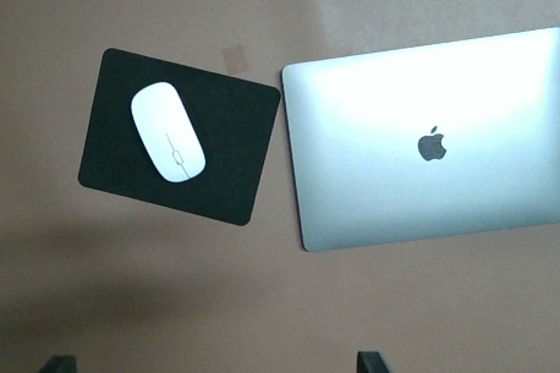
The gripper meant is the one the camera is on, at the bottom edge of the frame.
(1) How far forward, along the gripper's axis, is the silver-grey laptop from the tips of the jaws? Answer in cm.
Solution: Approximately 36.2 cm.
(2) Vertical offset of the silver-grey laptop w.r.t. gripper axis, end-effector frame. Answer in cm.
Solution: Nudge it 8.0 cm up.
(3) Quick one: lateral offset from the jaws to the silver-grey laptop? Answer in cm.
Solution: My estimate is 21.8 cm to the right.
